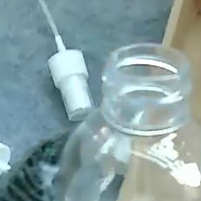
What's the camera's distance to point (89, 56)? Tell me briefly. Depth: 297 mm.
What's the depth of point (142, 149) in this frame? Tell me briefly. Point (142, 149) sits about 107 mm away.
Which has the larger depth value, point (48, 95) or point (134, 98)? Tell me briefly. Point (48, 95) is further.
i need the depth for point (198, 150)
Tell me briefly. The depth is 110 mm.
How far from the camera would you say point (84, 157) is? Tell me briefly. Looks like 108 mm.
